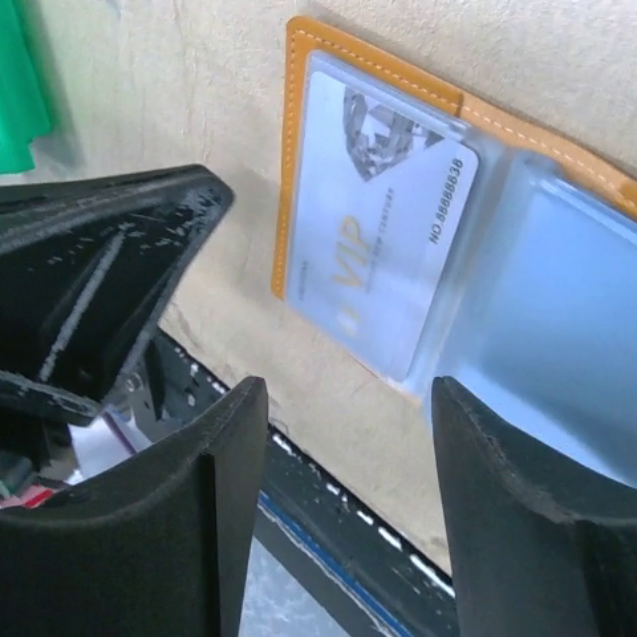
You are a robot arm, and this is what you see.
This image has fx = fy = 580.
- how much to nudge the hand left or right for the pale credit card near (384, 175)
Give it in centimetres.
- 1.0cm right
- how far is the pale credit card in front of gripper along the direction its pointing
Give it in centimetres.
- 4.6cm
